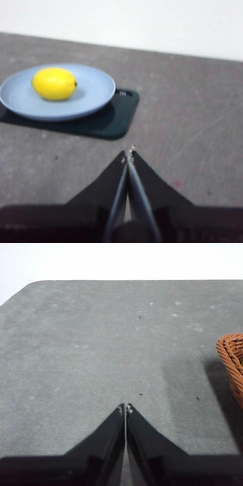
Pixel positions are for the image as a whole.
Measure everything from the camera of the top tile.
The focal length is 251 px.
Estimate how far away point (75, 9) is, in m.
0.759
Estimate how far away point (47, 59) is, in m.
0.647
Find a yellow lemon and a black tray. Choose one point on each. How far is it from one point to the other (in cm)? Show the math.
Yellow lemon: pixel (55, 83), depth ≈ 41.4 cm
Black tray: pixel (113, 121), depth ≈ 40.8 cm
Difference in the image plane ≈ 11.5 cm
Depth difference = 41.4 − 40.8 = 0.6 cm
Total distance = √(difference in the image plane² + depth difference²) = √(11.5² + 0.6²) = 11.5 cm
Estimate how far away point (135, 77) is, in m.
0.583
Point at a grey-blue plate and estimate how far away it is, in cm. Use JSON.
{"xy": [93, 94], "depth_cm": 46.7}
